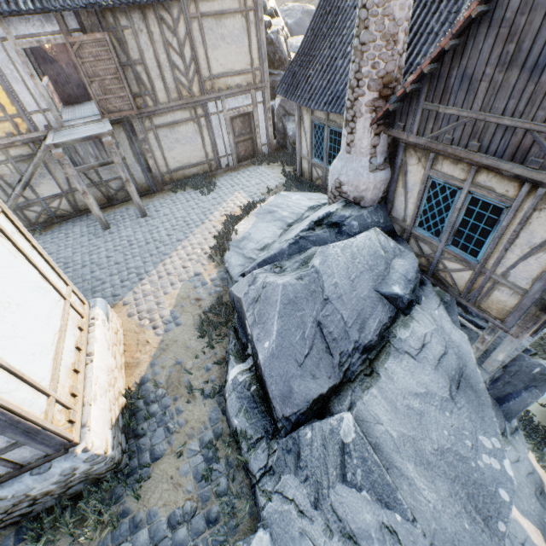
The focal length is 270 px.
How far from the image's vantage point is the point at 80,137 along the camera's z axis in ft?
27.0

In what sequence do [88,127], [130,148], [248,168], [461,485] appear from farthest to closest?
[248,168]
[130,148]
[88,127]
[461,485]

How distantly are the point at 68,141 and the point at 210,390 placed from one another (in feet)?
27.5

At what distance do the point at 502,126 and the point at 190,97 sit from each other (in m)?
10.4

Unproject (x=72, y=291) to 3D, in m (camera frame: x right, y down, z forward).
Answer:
(-3.98, 0.36, 5.41)

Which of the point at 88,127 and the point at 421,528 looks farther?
the point at 88,127

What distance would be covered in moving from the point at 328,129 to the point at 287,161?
12.8 ft

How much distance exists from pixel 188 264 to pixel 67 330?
380 cm

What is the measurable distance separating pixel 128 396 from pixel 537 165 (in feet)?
25.8

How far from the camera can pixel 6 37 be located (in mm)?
7648

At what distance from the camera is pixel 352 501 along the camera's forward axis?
12.3 ft

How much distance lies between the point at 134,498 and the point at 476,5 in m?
8.64

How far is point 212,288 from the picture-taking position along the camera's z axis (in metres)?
7.37

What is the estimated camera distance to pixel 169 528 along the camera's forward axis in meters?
3.93

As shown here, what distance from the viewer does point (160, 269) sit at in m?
8.16

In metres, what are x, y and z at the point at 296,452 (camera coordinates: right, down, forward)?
(0.36, 2.79, 4.24)

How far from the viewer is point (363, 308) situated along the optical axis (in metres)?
5.48

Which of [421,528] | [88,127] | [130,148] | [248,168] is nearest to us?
[421,528]

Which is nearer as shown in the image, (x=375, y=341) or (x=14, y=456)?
(x=14, y=456)

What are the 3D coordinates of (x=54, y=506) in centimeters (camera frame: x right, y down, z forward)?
(-329, 351, 411)

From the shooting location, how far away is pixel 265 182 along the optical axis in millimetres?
11672

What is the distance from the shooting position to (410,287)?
19.5 feet

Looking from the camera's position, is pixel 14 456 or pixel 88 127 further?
pixel 88 127
